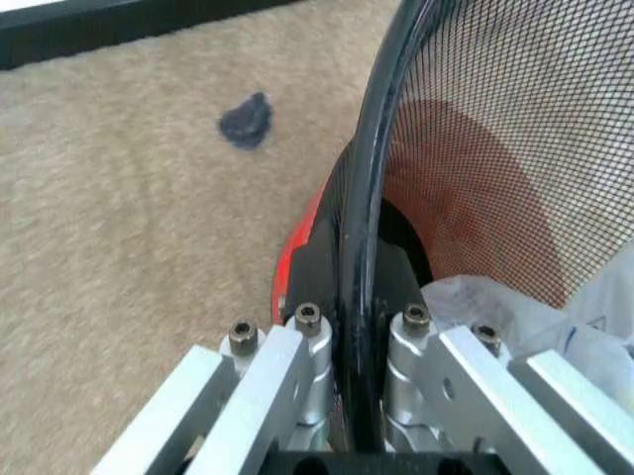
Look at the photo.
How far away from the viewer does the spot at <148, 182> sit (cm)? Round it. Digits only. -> 35
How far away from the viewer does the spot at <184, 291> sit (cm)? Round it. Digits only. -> 34
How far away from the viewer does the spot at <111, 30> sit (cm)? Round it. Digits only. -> 33
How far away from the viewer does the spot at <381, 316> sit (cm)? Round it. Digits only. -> 10
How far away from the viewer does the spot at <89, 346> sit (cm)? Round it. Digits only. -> 31
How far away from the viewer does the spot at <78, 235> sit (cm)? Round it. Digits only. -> 32
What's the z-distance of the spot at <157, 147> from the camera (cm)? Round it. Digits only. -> 35
